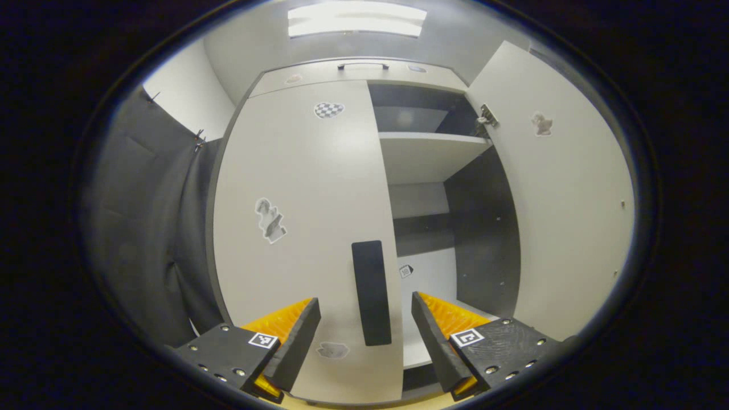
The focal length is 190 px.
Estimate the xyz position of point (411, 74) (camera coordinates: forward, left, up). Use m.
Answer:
(0.322, -0.124, 0.368)

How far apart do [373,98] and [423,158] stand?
0.208m

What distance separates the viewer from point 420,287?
0.526 m

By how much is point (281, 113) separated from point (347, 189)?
0.215 m

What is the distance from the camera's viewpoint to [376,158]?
0.259 metres

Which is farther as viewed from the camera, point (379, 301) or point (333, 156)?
point (333, 156)

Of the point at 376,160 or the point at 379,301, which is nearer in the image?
the point at 379,301

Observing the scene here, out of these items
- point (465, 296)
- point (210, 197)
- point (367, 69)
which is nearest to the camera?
point (210, 197)

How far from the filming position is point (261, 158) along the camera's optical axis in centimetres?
25.0

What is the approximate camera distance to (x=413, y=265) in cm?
53.7

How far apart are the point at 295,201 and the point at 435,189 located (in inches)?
19.00

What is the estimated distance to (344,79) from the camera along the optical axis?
12.09 inches

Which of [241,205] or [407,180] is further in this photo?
[407,180]

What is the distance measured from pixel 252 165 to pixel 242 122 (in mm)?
128

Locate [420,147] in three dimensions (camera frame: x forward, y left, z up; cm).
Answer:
(32.8, -11.6, 13.2)

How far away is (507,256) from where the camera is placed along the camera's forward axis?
0.932ft

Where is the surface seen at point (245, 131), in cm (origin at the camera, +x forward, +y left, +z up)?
(26.1, 21.4, 15.8)

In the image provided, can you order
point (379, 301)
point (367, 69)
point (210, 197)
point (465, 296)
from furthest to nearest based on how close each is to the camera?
point (465, 296)
point (367, 69)
point (210, 197)
point (379, 301)

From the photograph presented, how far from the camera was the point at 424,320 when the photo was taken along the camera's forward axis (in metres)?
0.098

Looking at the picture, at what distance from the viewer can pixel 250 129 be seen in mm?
262

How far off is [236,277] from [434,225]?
21.82 inches

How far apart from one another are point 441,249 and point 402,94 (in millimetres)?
534

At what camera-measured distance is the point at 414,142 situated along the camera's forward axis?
0.306 meters
